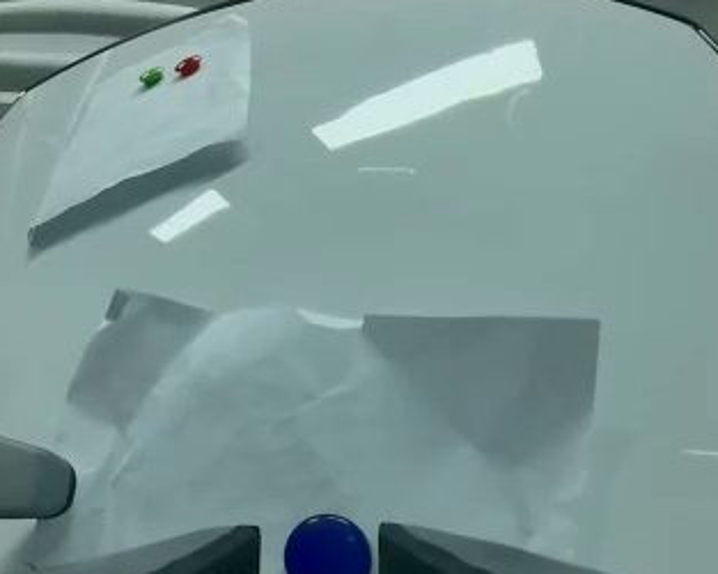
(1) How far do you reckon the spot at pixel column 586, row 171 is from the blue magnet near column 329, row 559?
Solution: 21.9 cm
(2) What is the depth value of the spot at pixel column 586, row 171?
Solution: 17.6 cm
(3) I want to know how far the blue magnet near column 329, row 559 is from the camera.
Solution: 8.8 cm
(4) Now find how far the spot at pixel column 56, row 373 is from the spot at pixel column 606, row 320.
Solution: 27.5 cm
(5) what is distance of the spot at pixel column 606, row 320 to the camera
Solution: 13.1 cm
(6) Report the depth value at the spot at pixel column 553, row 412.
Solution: 10.7 cm
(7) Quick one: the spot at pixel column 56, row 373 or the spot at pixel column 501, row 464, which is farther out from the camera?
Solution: the spot at pixel column 56, row 373
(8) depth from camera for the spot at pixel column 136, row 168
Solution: 21.5 cm
